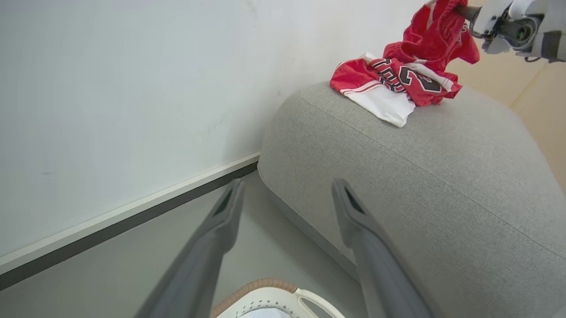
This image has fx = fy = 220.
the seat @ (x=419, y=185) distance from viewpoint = 312 mm
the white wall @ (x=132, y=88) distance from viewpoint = 323 mm
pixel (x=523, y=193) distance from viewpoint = 293 mm
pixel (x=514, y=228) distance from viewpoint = 267 mm
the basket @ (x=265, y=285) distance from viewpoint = 307 mm
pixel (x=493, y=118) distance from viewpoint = 473 mm
